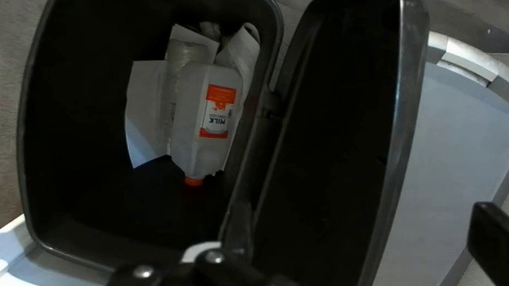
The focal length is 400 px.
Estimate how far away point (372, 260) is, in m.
0.23
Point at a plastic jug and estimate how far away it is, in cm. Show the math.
Pixel: (211, 82)
Edges: (195, 185), (212, 64)
Apparent size = sqrt((212 - 195)^2 + (185 - 64)^2) = 122 px
Real size: about 24.8 cm
Depth = focal length * real size / apparent size = 400 * 24.8 / 122 = 81.3 cm
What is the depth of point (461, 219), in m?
0.50
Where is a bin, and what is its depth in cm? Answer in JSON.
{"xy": [309, 181], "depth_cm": 40.1}
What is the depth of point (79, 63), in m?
0.55
